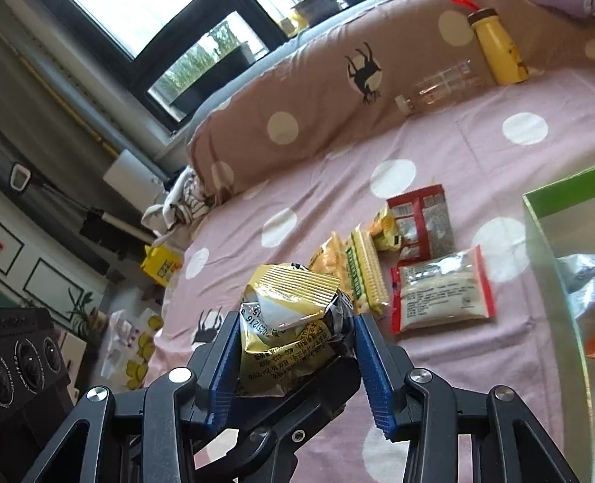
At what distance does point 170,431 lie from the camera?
4.9 centimetres

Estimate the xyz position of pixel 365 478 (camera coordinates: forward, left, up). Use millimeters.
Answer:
(178, -56, -196)

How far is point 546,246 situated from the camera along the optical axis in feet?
0.463

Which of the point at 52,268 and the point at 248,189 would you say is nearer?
the point at 248,189

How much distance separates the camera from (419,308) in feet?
0.797

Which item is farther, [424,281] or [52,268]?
[52,268]

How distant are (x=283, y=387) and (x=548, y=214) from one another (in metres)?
0.242

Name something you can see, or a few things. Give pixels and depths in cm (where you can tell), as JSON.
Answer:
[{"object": "clear sachet", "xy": [442, 291]}, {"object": "soft pink sheet", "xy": [444, 148], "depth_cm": 35.2}]

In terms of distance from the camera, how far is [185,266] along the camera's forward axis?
585 millimetres

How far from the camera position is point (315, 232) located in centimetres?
41.2

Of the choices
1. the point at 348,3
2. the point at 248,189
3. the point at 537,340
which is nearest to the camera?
the point at 537,340

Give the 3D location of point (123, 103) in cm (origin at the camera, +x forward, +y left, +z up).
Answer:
(105.3, 79.3, 63.0)

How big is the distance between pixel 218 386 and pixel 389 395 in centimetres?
4.5

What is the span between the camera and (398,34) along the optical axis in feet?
1.333

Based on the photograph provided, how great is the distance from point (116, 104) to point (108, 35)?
0.363 m

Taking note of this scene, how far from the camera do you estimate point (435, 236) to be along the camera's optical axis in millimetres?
261

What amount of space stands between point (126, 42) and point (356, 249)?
4.669 ft

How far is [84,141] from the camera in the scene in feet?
3.376
